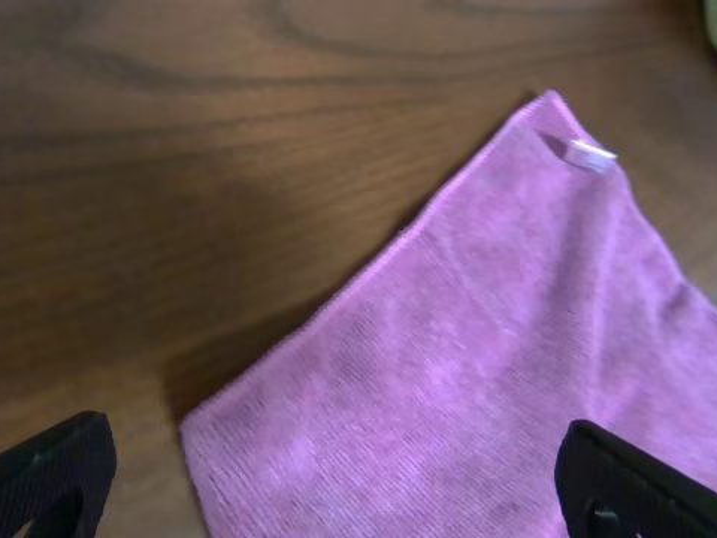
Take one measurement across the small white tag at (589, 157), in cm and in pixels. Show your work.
Real span ≈ 2.7 cm
Opposite edges: (566, 148), (611, 166)
Span in pixels = sqrt((611 - 566)^2 + (166 - 148)^2) = 48 px
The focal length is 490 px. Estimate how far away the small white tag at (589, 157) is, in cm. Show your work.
Distance = focal length * real span / span in pixels = 490 * 2.7 / 48 = 27.6 cm
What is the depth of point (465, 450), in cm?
18.9
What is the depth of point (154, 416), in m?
0.152
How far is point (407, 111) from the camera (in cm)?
23.0
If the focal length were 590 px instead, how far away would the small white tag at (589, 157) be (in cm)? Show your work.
Distance = focal length * real span / span in pixels = 590 * 2.7 / 48 = 33.2 cm
